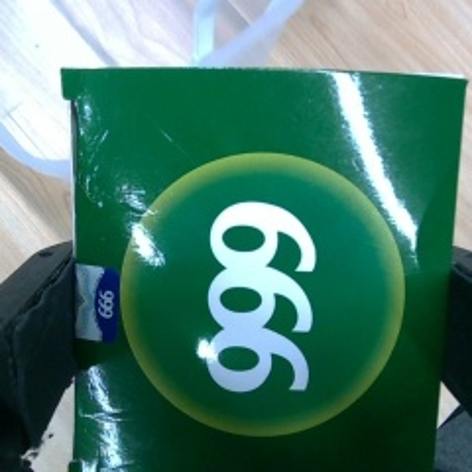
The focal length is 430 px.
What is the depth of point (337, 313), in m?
0.082
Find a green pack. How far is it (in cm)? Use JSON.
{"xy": [266, 177], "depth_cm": 8.0}
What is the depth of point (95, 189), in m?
0.082
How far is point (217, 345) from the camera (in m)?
0.083
